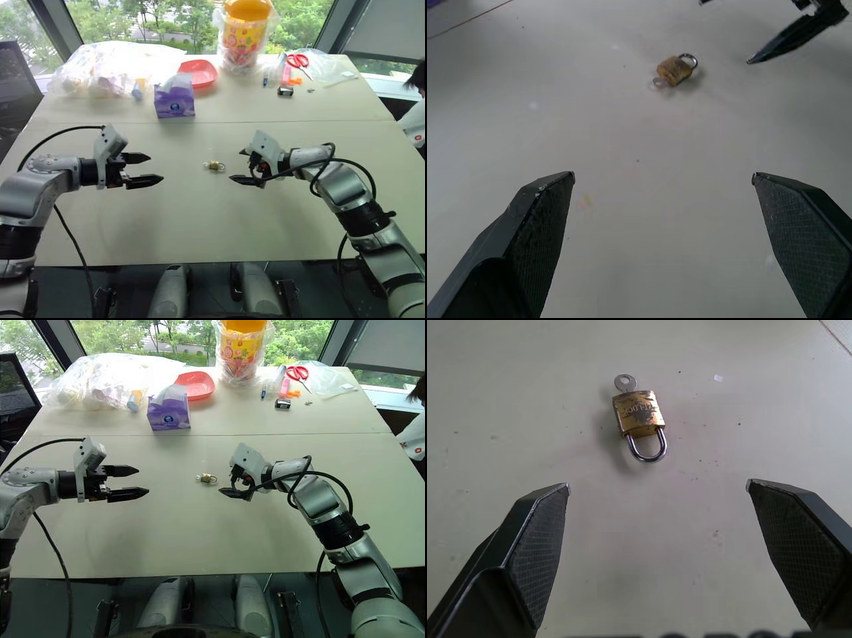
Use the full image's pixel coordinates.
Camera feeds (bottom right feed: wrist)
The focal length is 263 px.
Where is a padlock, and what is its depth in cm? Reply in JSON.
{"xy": [640, 414], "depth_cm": 14.2}
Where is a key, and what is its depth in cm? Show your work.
Location: (623, 383)
Edges: (614, 383), (636, 383)
Span in pixels = 636 - 614 = 22 px
Actual span ≈ 1.3 cm
Depth = focal length × actual span / span in pixels = 263 × 1.3 / 22 = 15.5 cm
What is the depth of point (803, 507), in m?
0.070
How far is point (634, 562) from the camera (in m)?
0.120
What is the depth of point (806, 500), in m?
0.071
